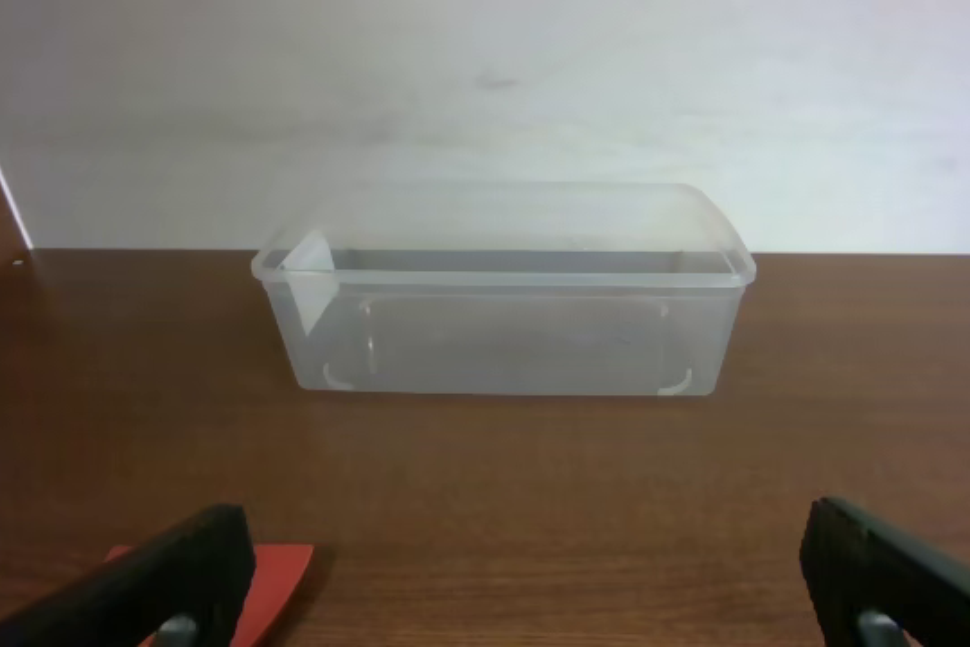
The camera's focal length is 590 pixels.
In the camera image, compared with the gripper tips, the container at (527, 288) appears higher.
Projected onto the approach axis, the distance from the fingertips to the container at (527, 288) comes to 256mm.
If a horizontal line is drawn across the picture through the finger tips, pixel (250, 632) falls below it.
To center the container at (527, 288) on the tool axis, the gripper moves 3mm left and 63mm down.
